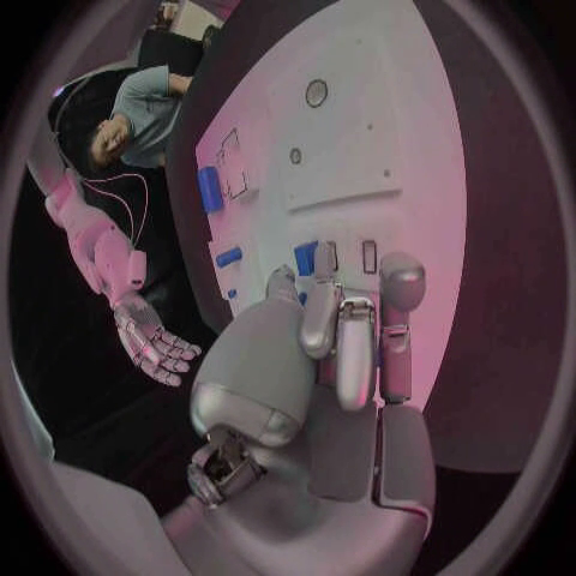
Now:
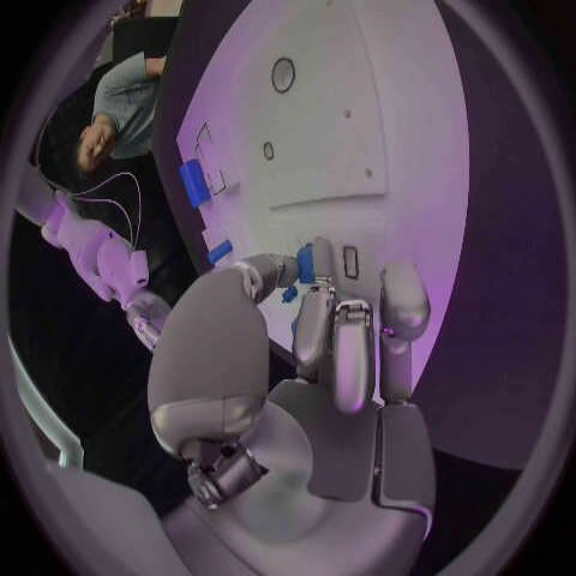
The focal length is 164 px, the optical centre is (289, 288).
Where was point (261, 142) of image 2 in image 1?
[289, 148]
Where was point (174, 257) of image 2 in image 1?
[170, 274]
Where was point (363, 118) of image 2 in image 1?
[381, 131]
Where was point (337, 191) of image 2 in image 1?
[358, 190]
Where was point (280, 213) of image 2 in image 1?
[299, 216]
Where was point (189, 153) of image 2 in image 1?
[209, 160]
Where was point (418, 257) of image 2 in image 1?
[428, 247]
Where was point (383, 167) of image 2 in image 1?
[397, 169]
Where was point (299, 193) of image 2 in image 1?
[322, 194]
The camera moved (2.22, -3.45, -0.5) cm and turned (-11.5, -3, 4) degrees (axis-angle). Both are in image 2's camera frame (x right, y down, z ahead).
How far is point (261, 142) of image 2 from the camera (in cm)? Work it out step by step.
In image 1: (289, 148)
Lens distortion: too large to triangulate
Depth by eye ~ 11.8 cm
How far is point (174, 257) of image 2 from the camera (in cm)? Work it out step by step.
In image 1: (170, 274)
Lens distortion: too large to triangulate
Depth by eye ~ 86.5 cm
